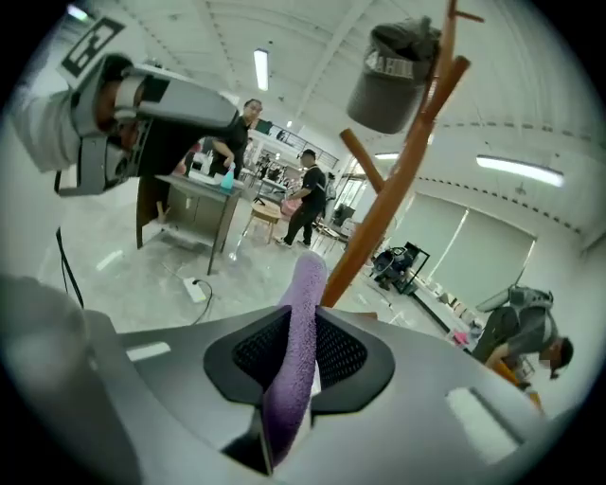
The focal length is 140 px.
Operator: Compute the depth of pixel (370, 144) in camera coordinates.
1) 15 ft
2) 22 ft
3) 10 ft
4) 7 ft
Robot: 3)
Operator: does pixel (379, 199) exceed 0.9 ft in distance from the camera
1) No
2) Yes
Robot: 1)
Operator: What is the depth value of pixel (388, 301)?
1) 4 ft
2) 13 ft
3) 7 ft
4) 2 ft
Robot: 3)
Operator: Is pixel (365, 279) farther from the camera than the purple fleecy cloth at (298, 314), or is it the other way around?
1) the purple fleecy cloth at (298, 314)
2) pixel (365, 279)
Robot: 2)
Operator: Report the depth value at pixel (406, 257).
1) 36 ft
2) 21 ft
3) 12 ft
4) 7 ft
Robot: 4)
